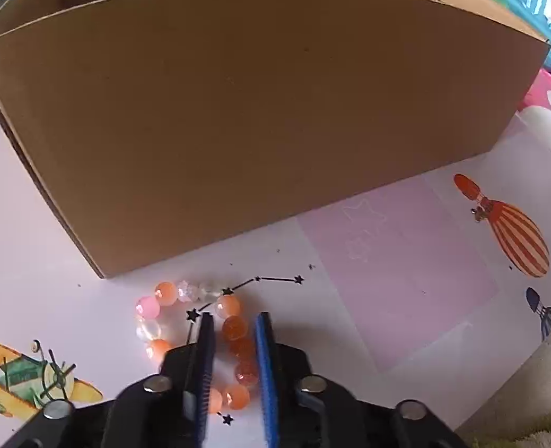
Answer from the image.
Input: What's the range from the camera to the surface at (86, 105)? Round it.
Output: About 3 inches.
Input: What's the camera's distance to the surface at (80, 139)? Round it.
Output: About 3 inches.
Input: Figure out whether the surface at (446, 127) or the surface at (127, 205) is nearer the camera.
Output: The surface at (127, 205).
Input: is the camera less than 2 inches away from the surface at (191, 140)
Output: No.
